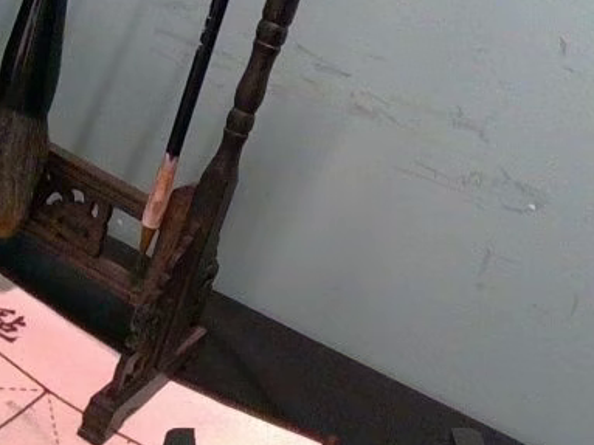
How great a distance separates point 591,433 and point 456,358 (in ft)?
0.332

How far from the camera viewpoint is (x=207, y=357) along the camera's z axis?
37.4 centimetres

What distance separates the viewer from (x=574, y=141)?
14.21 inches

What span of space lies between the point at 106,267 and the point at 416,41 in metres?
0.223

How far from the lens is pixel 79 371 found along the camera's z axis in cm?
32.5

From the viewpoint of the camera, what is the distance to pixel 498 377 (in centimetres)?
40.7

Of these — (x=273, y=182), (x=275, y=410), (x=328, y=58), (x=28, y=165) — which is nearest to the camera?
(x=28, y=165)

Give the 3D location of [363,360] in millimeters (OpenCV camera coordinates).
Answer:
(47, 98, 430)

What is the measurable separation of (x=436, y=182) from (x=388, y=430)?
15.8 cm

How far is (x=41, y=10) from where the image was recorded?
10.72 inches

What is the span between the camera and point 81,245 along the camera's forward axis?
1.067 feet

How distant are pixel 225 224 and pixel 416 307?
5.68 inches

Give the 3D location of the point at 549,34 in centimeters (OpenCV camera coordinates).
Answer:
(14.3, -10.6, 35.1)

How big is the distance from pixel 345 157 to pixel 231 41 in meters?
0.106

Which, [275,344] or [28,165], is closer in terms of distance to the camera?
[28,165]

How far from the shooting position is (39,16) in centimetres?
27.3

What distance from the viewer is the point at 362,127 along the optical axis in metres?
0.392

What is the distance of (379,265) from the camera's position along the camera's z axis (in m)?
0.410

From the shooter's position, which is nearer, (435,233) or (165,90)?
(435,233)

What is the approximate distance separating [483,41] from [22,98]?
0.253 m

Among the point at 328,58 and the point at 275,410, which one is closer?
the point at 275,410

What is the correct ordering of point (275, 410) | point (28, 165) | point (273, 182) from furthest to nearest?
point (273, 182) > point (275, 410) > point (28, 165)

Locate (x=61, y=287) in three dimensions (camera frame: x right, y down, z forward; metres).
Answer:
(-0.148, 0.041, 0.380)
